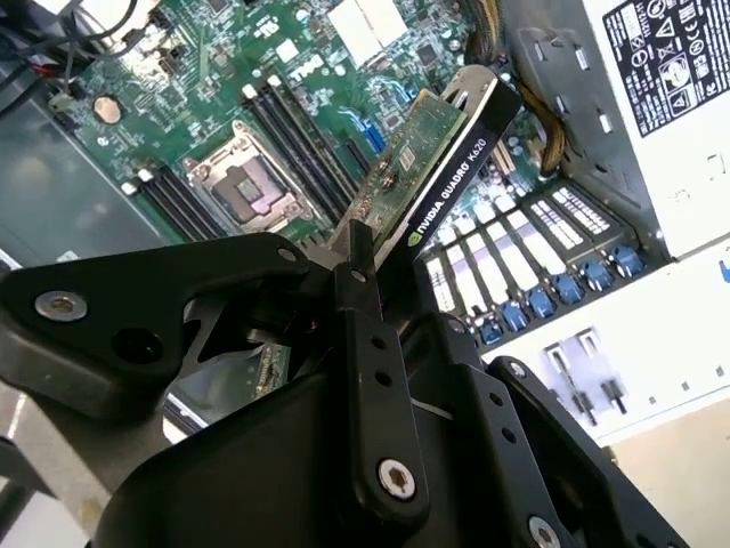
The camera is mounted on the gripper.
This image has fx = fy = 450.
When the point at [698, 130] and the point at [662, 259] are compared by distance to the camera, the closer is the point at [698, 130].
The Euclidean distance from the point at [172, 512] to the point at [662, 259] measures 30.6 centimeters.
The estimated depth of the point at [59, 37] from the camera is 34.0 centimeters.
